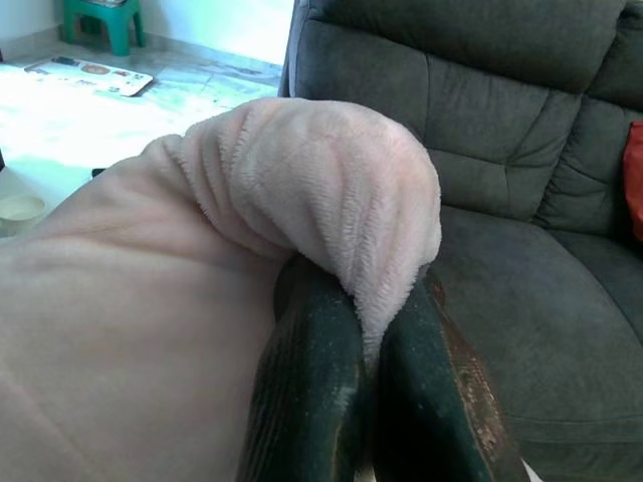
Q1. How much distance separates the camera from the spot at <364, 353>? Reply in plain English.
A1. From where the picture was taken, the spot at <364, 353> is about 2.4 in away.

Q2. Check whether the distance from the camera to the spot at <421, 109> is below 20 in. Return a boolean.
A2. False

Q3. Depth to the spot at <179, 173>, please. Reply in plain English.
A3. From the viewpoint of this photo, the spot at <179, 173> is 4.4 in away.

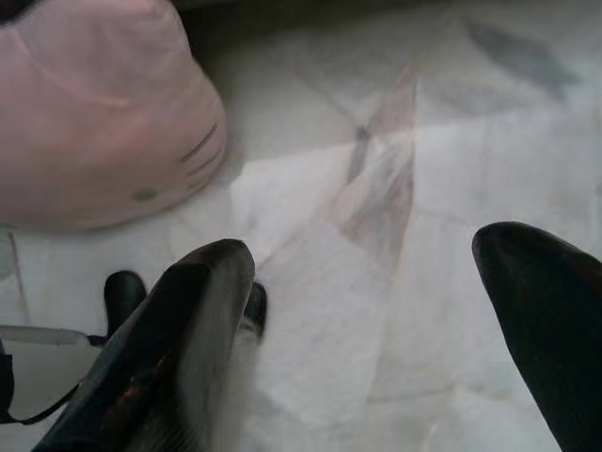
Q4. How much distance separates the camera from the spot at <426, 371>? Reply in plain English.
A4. From where the picture was taken, the spot at <426, 371> is about 24.7 in away.

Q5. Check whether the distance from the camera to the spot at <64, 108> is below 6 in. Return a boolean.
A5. False

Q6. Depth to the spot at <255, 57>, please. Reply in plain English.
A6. From the viewpoint of this photo, the spot at <255, 57> is 27.6 in away.

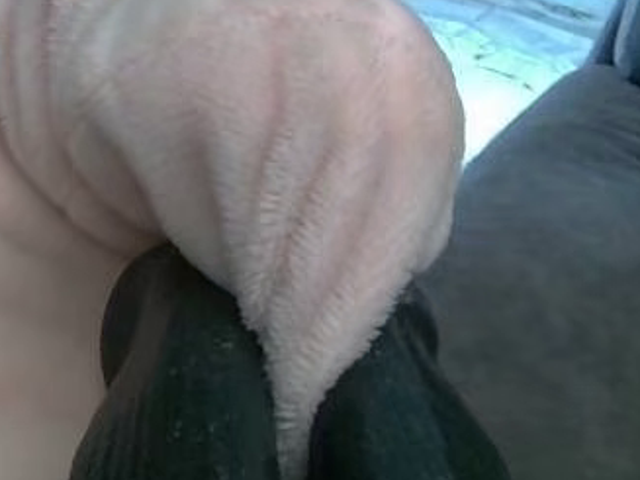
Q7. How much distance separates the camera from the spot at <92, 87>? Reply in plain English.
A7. From where the picture was taken, the spot at <92, 87> is about 3.1 in away.

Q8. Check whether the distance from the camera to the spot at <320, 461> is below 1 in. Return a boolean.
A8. False

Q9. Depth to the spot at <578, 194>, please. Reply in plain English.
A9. From the viewpoint of this photo, the spot at <578, 194> is 22.6 in away.

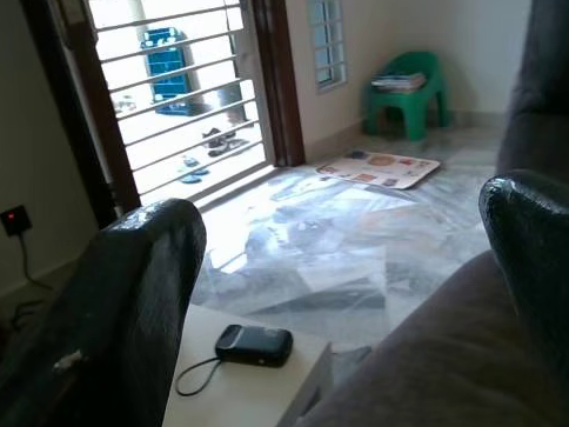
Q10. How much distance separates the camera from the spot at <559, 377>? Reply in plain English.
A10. From where the picture was taken, the spot at <559, 377> is about 3.2 in away.

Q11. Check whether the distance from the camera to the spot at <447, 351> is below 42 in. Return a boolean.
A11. True

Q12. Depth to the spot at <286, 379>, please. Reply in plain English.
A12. From the viewpoint of this photo, the spot at <286, 379> is 29.2 in away.

